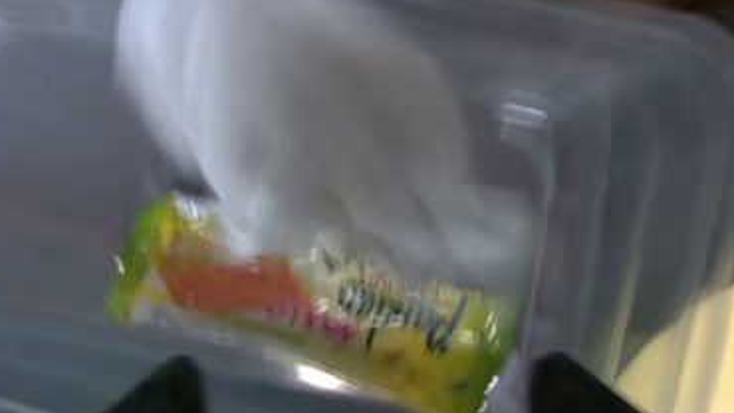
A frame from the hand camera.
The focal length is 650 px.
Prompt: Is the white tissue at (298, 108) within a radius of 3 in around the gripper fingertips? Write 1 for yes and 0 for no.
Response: 0

